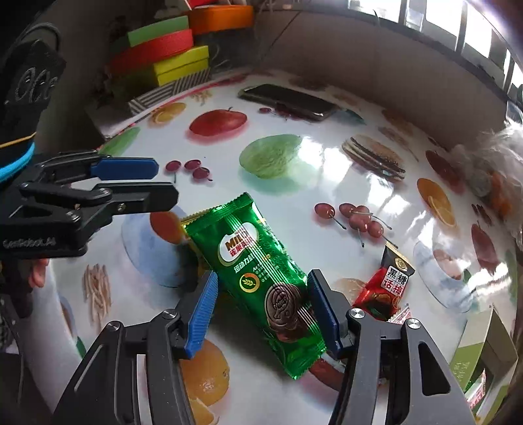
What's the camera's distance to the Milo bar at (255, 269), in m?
0.123
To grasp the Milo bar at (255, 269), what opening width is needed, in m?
0.045
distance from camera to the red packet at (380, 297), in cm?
12.3
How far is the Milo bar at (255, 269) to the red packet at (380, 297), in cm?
9.6
